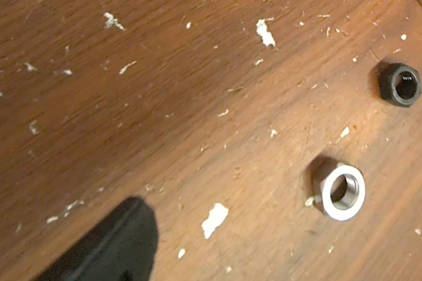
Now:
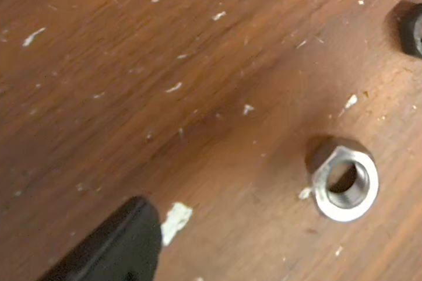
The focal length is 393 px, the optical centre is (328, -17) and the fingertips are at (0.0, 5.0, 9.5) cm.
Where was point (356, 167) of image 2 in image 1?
[348, 181]
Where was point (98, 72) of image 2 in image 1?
[170, 98]
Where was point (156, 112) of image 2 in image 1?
[209, 131]
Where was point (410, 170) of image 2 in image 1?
[382, 188]
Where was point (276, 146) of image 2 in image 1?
[291, 163]
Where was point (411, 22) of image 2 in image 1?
[389, 76]
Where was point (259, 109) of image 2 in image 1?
[281, 134]
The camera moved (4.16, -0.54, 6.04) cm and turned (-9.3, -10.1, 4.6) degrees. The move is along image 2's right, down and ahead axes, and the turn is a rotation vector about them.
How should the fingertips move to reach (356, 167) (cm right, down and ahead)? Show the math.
Match in image 1: (348, 181)
Lens distortion: small
Without the rotation = (348, 181) rotated by (9.3, 10.1, -4.6) degrees = (428, 106)
Parallax in x = 428 - 356 = 72 px
Pixels from centre = 428 - 328 = 100 px
Depth = (focal length * move right - pixels from centre * move ahead) / parallax = (393 * 4.16 - 100 * 6.04) / 72 = (1634.88 - 604) / 72 = 1030.88 / 72 = 14.3 cm
Right of the camera ≈ 1.0 cm
Down from the camera ≈ 6.2 cm
Offset = (right, down, depth) - fingertips = (1.0, 6.2, 14.3) - (0.0, 5.0, 9.5) = (1.0, 1.2, 4.8) cm
Would closing now pinch that exact spot? no
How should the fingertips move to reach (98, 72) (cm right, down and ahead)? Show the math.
Match in image 1: (170, 98)
Lens distortion: small
Without the rotation = (170, 98) rotated by (9.3, 10.1, -4.6) degrees = (256, 36)
Parallax in x = 256 - 98 = 158 px
Pixels from centre = 256 - 328 = -72 px
Depth = (focal length * move right - pixels from centre * move ahead) / parallax = (393 * 4.16 - (-72) * 6.04) / 158 = (1634.88 - (-434.88)) / 158 = 2069.76 / 158 = 13.1 cm
Right of the camera ≈ -7.7 cm
Down from the camera ≈ 2.7 cm
Offset = (right, down, depth) - fingertips = (-7.7, 2.7, 13.1) - (0.0, 5.0, 9.5) = (-7.7, -2.3, 3.6) cm
Would closing now pinch that exact spot? no
